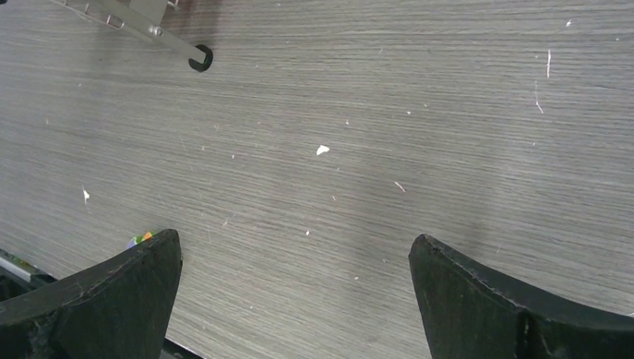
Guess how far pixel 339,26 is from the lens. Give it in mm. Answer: roughly 307 millimetres
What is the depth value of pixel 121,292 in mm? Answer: roughly 97 millimetres
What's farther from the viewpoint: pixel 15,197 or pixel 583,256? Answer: pixel 15,197
